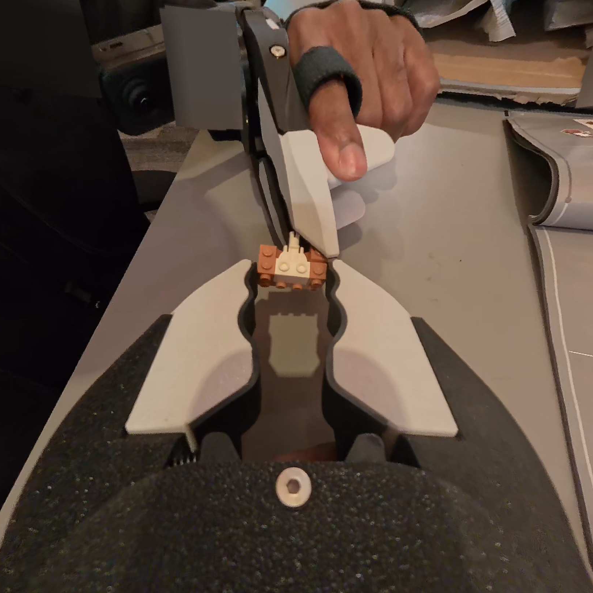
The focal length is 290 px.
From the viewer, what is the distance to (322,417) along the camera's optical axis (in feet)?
0.53

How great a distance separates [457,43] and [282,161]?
406 millimetres

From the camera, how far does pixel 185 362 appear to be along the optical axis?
0.08 m

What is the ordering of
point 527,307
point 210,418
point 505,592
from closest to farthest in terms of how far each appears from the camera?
point 505,592 → point 210,418 → point 527,307

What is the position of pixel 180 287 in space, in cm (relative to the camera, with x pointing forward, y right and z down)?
(21.4, -8.6, -0.7)

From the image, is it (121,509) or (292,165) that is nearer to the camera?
(121,509)

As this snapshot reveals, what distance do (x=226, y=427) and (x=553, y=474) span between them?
160 mm

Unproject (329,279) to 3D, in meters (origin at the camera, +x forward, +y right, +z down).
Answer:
(0.120, 0.013, -0.007)

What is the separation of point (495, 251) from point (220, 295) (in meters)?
0.20

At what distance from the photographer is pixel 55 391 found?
18.1cm

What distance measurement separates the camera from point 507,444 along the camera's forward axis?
6.3 cm

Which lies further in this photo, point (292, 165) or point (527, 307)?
point (527, 307)

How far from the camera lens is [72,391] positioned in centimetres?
18.1

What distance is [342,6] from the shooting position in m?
0.14

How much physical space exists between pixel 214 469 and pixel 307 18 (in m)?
0.18

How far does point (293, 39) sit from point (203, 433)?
0.17m

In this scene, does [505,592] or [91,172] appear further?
[91,172]

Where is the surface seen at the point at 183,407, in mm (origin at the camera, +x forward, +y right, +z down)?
(67, -26, 25)

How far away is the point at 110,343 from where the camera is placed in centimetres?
19.6

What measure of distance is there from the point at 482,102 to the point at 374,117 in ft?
0.77

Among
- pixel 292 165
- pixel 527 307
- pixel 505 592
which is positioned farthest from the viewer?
pixel 527 307

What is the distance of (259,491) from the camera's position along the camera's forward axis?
1.98 inches

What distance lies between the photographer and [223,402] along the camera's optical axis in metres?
0.07
